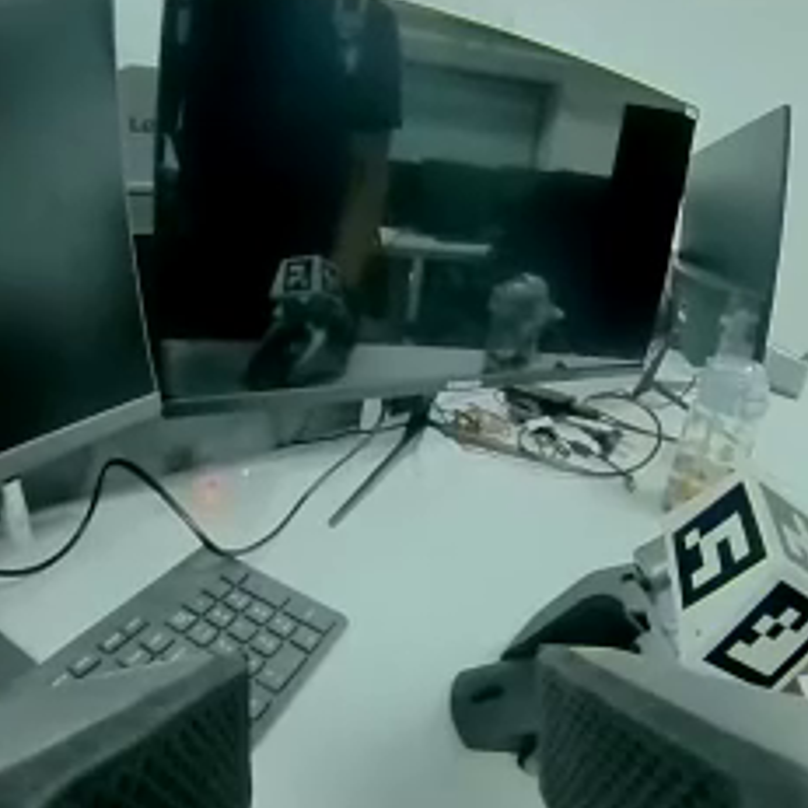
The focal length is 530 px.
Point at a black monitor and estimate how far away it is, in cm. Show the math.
Pixel: (397, 197)
Endpoints: (400, 393), (435, 13)
Apparent size = sqrt((435 - 400)^2 + (393 - 13)^2) = 382 px
Physical size: about 36.1 cm
Distance from the camera = focal length * physical size / apparent size = 530 * 36.1 / 382 = 50.1 cm
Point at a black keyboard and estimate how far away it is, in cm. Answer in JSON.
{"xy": [204, 606], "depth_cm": 33.9}
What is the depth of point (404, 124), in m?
0.430
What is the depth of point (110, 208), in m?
0.336
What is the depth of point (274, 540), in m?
0.454
